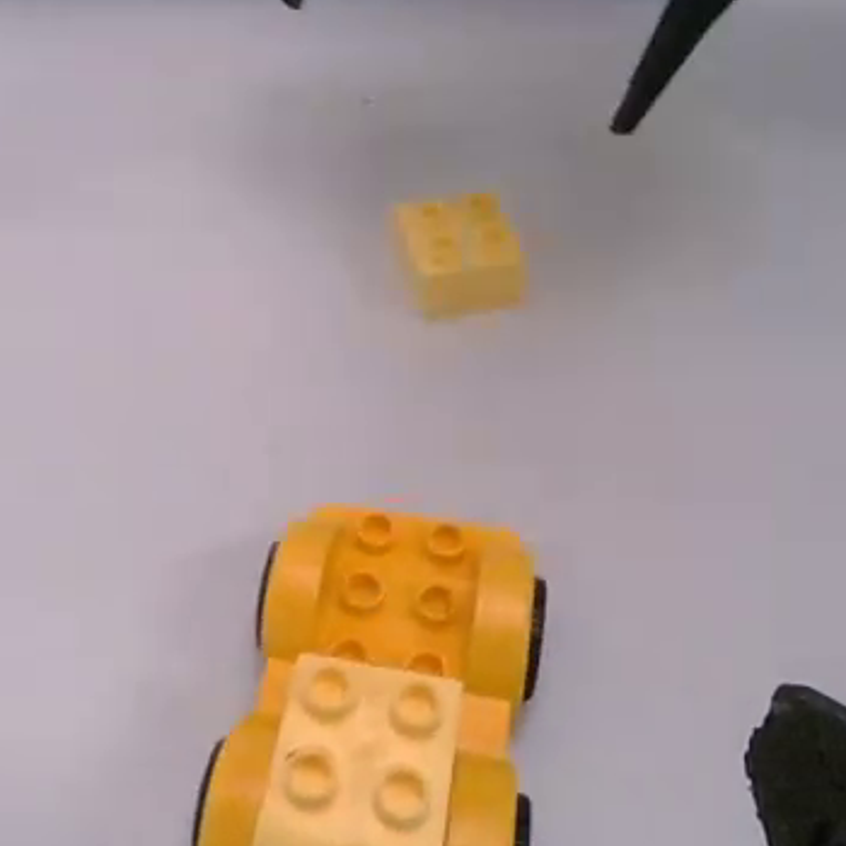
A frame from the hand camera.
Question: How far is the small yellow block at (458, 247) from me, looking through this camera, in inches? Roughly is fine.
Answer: 11 in.

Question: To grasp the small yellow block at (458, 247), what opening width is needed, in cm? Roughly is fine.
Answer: 3 cm.

